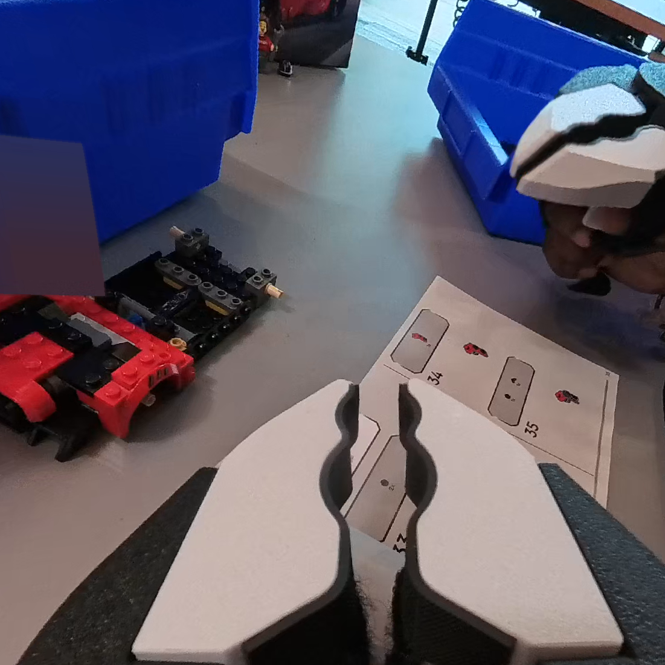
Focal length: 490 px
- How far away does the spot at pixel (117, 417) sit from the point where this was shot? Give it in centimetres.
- About 17.1 cm
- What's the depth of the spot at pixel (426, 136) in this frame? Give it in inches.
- About 19.8 in
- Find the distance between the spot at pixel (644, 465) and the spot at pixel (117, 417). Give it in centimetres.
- About 24.6 cm
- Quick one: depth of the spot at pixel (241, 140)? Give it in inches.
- About 15.6 in
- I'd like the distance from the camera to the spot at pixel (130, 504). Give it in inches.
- About 6.5 in
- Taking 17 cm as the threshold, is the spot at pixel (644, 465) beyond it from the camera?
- Yes
